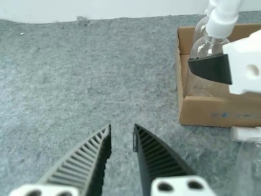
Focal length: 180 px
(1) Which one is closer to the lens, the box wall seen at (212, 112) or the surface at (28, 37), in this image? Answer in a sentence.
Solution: Of the box wall seen at (212, 112) and the surface at (28, 37), the camera is closer to the box wall seen at (212, 112).
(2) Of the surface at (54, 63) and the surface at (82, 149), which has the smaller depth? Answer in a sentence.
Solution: Depth-wise, of the surface at (54, 63) and the surface at (82, 149), the nearer is the surface at (82, 149).
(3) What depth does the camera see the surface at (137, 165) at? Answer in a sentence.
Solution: The camera sees the surface at (137, 165) at a depth of 8.5 inches.
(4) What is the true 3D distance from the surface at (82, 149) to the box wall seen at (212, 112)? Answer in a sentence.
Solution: distance from the surface at (82, 149) to the box wall seen at (212, 112) is roughly 6.4 inches
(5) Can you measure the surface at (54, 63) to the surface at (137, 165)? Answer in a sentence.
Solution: As the crow flies, the surface at (54, 63) to the surface at (137, 165) is 10.6 inches.
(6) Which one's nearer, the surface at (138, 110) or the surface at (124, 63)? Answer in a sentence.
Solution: Between the surface at (138, 110) and the surface at (124, 63), the one closer to the camera is the surface at (138, 110).
